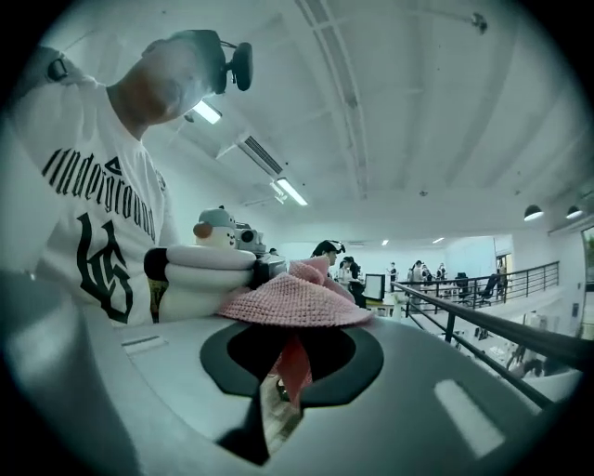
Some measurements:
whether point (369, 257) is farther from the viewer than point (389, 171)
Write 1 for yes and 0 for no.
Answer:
1
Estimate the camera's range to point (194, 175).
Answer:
about 242cm
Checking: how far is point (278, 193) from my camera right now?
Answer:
about 303cm
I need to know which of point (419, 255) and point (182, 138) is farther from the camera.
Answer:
point (419, 255)
